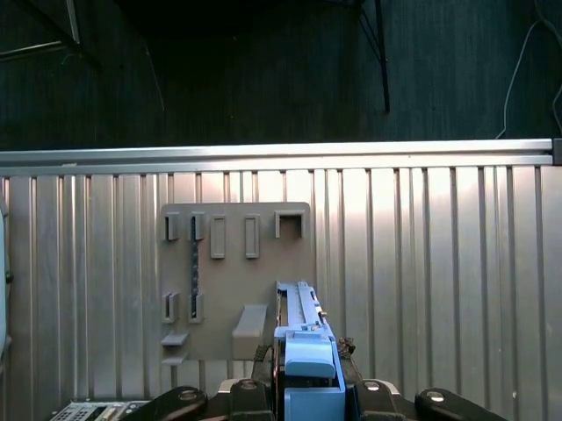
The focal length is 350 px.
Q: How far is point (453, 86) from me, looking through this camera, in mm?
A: approx. 1283 mm
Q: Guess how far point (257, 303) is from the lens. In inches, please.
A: approx. 18.7 in
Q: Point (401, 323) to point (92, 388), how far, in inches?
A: approx. 17.5 in
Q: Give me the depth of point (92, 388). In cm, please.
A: approx. 48.5 cm
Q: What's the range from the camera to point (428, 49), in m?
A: approx. 1.287 m
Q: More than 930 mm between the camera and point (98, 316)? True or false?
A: false
